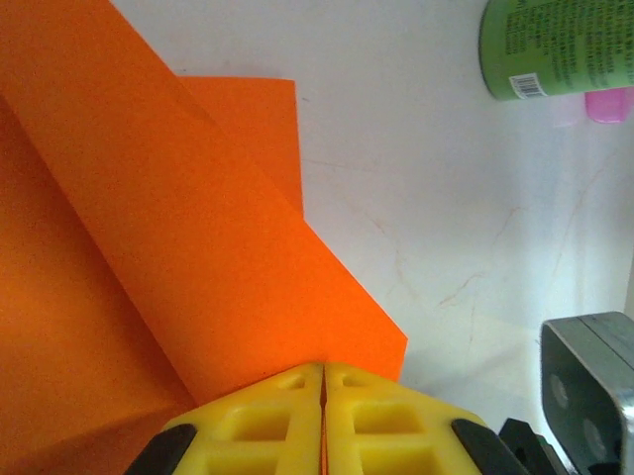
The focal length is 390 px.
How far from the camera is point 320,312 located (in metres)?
0.086

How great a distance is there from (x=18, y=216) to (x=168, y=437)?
46 millimetres

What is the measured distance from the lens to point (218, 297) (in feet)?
0.237

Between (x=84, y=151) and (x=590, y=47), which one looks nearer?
(x=84, y=151)

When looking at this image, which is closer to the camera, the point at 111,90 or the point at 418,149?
the point at 111,90

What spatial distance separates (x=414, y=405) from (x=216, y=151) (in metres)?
0.058

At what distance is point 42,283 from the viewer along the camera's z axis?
0.232ft

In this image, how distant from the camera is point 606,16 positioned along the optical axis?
14.1cm

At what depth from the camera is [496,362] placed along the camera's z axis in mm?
237

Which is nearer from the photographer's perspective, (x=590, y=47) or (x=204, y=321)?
(x=204, y=321)

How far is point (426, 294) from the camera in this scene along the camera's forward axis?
0.564 ft

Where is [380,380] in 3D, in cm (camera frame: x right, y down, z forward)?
(1.3, 2.9, 7.9)

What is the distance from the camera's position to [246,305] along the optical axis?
0.075 meters

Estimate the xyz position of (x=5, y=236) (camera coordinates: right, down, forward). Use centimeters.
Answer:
(-5.4, 0.0, 6.7)

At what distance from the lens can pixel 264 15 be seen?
100 mm

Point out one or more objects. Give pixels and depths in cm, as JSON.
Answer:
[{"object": "paper", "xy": [179, 248], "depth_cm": 6.9}]

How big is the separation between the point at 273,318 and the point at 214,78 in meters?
0.058

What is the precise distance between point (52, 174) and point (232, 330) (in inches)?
1.69
